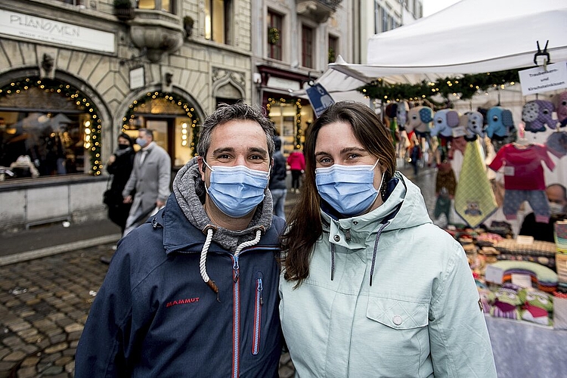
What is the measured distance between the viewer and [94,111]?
982 centimetres

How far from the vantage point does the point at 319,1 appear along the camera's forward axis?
1678 centimetres

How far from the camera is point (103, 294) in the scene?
4.95 ft

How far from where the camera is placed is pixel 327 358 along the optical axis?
4.71ft

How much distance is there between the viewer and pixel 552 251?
10.7 feet

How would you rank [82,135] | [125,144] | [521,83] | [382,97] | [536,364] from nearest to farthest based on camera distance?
[536,364] → [521,83] → [382,97] → [125,144] → [82,135]

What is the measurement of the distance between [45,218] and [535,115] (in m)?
9.72

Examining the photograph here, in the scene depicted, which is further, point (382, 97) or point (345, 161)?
point (382, 97)

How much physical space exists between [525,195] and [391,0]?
2574 cm

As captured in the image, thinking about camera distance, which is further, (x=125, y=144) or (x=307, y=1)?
(x=307, y=1)

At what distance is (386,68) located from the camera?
392cm

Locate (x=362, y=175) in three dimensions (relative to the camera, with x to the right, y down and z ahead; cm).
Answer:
(35, -6, 165)

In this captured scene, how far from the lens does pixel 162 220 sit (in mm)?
1564

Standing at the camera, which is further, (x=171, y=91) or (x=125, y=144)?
(x=171, y=91)

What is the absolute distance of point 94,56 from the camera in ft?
32.2

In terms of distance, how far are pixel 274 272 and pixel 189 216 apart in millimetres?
454

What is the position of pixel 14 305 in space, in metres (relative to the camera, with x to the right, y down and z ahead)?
(-3.21, 1.40, 4.49)

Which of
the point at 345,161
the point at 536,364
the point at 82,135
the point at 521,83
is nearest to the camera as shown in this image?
the point at 345,161

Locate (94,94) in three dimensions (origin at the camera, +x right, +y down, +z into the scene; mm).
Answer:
(-4914, -2452, 9781)

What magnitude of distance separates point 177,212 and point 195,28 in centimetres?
1247

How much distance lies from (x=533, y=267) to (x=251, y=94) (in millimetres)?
13142

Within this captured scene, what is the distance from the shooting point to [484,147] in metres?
6.11

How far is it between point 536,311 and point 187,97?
1155cm
